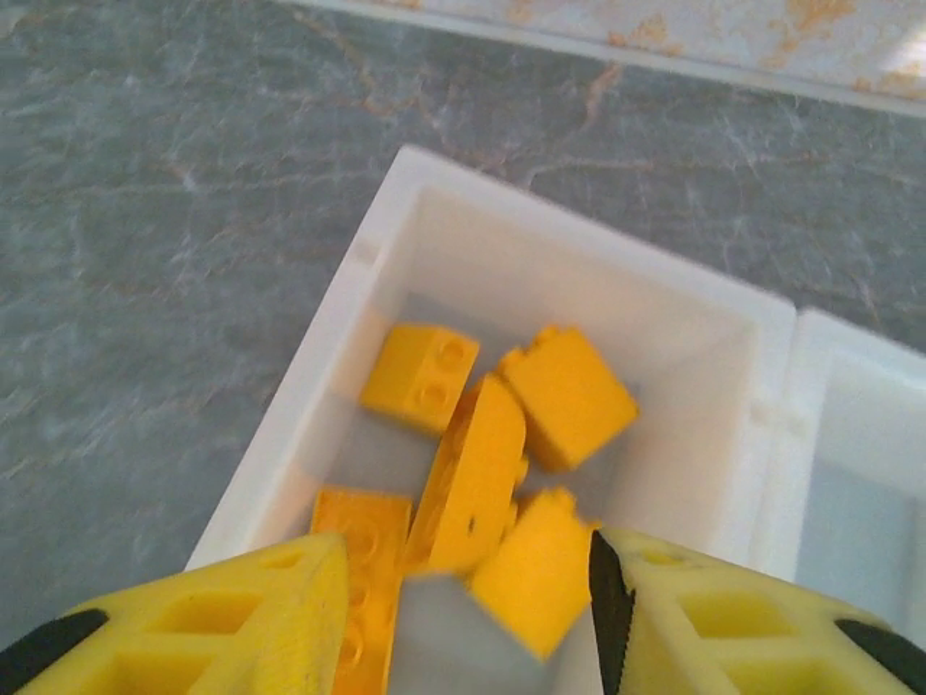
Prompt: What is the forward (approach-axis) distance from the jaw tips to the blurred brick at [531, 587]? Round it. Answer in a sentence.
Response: The remaining forward travel before the fingers are even with the blurred brick at [531, 587] is 5 centimeters.

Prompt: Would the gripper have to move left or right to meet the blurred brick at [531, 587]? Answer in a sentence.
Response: The blurred brick at [531, 587] lies to the gripper's right.

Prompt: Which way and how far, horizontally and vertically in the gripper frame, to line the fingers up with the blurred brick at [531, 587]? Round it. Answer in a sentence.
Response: The alignment correction needed for the blurred brick at [531, 587] in the tool frame is 2 centimeters to the right and 7 centimeters down.

